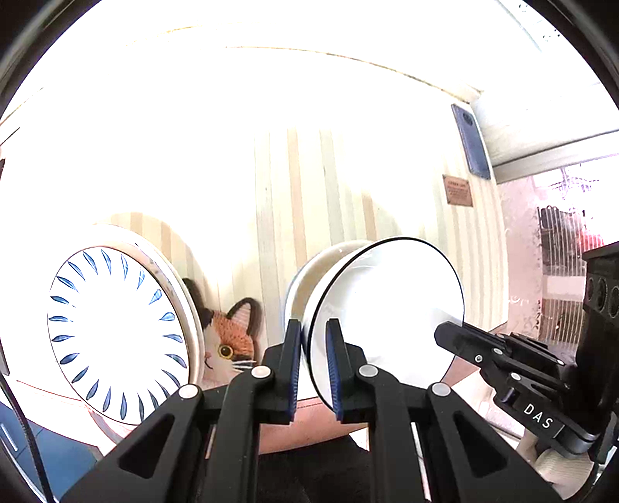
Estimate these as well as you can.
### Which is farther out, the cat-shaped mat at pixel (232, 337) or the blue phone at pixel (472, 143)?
The blue phone

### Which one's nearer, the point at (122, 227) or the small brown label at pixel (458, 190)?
The point at (122, 227)

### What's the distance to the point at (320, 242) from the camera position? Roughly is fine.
26 centimetres

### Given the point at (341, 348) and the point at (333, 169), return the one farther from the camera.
The point at (333, 169)

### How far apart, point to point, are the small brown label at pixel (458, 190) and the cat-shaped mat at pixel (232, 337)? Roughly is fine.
40 centimetres

